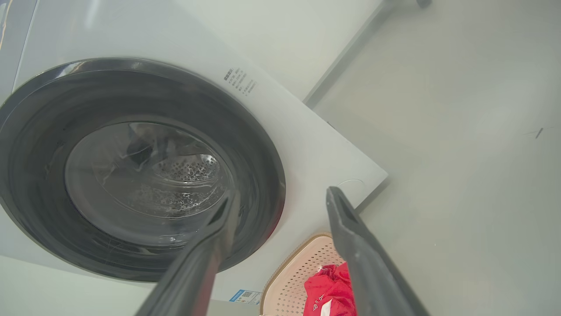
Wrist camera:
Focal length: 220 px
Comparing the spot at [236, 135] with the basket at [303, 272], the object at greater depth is the basket at [303, 272].
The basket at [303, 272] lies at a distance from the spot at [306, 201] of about 165 mm.
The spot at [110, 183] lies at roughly 415 mm from the camera.
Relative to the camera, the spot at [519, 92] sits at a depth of 362 mm.
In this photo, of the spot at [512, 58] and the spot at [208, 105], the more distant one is the spot at [512, 58].
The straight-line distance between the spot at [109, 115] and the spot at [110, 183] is 158 mm.
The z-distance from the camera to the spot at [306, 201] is 481 mm.
